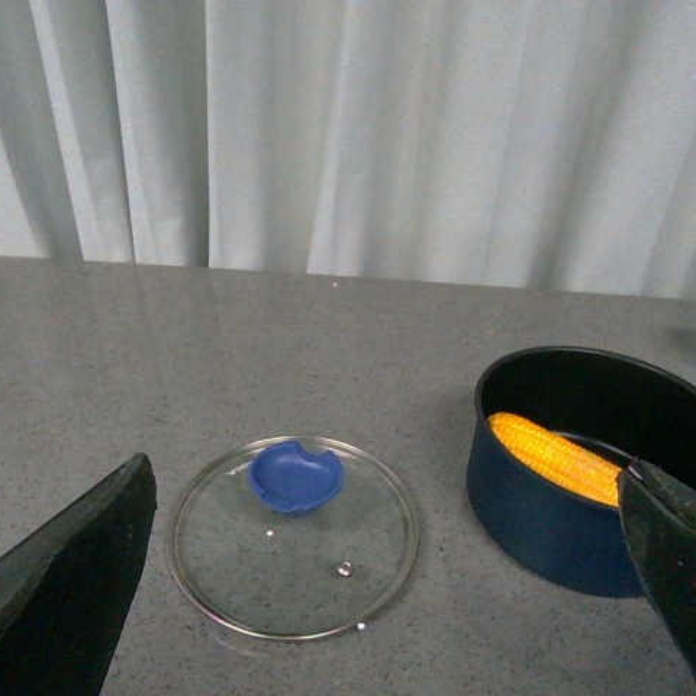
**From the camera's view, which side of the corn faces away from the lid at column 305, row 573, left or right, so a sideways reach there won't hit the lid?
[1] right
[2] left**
[1]

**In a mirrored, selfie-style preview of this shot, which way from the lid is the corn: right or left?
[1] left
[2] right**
[1]

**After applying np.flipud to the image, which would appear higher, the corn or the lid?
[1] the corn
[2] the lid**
[2]

